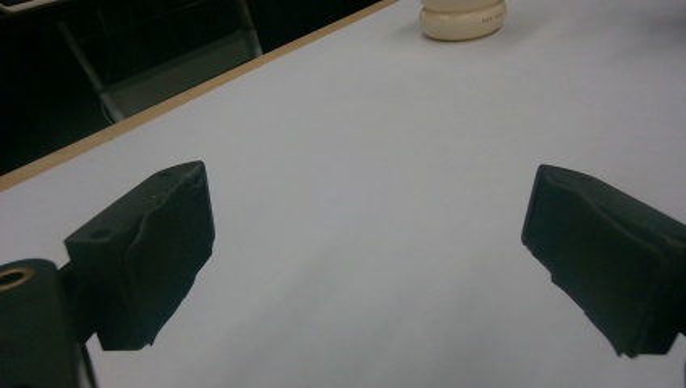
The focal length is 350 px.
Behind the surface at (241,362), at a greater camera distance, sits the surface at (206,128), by 19.8 cm.
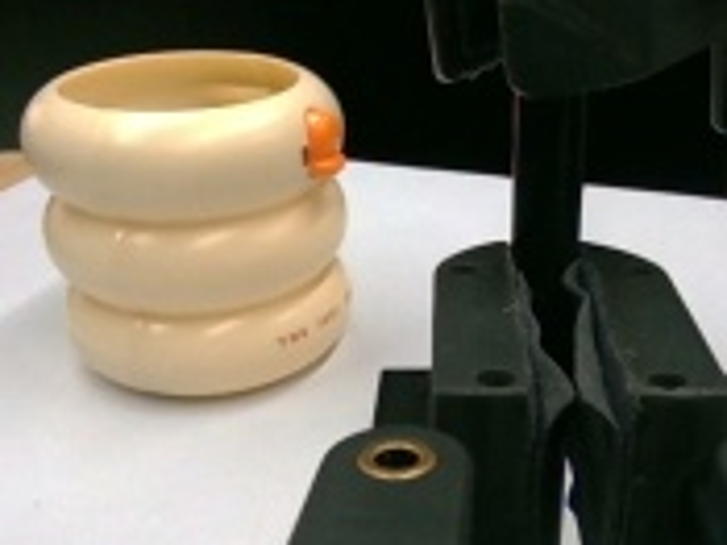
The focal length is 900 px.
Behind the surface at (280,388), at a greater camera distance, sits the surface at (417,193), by 16.9 cm.
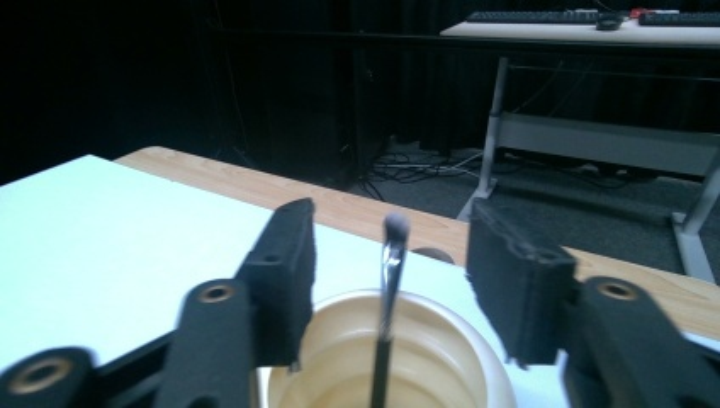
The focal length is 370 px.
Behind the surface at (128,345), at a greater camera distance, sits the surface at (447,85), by 162.7 cm.
